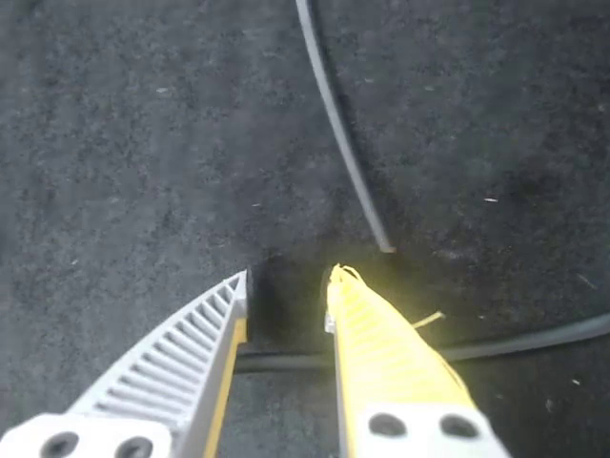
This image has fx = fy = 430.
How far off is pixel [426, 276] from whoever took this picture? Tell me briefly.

Depth: 119 millimeters.

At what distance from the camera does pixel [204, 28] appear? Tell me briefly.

Looks like 121 millimeters.

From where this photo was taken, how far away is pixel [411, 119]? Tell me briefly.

Maybe 116 millimeters.

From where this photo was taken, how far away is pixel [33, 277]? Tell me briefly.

Roughly 133 millimeters.

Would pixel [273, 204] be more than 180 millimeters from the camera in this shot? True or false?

false

